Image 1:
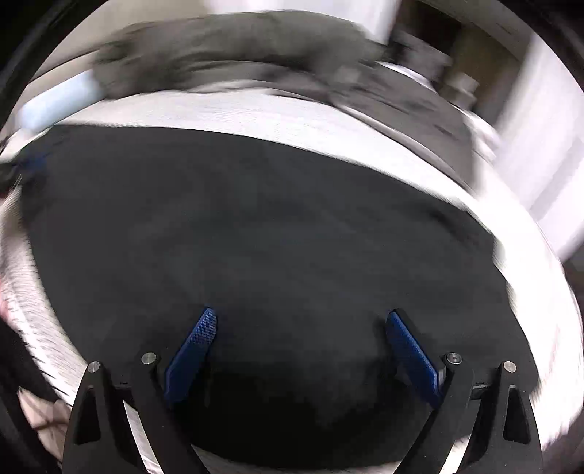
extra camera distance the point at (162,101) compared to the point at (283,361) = 31.5 centimeters.
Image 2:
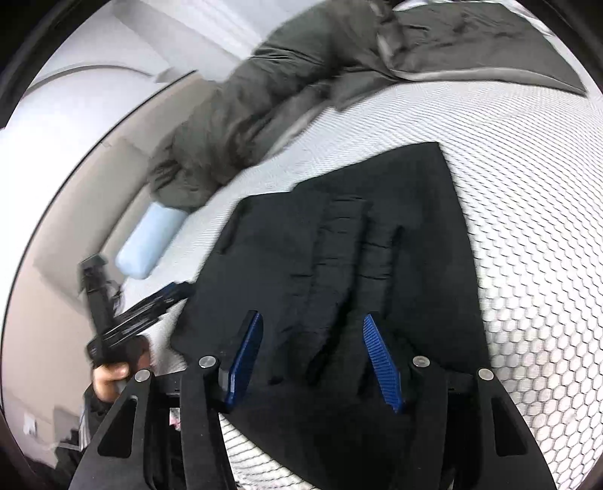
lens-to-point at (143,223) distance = 79.7 centimeters.
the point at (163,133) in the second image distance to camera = 104.0 centimeters.
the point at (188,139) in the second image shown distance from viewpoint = 65.5 centimeters.
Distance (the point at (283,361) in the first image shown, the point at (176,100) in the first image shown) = 62.8 centimeters.
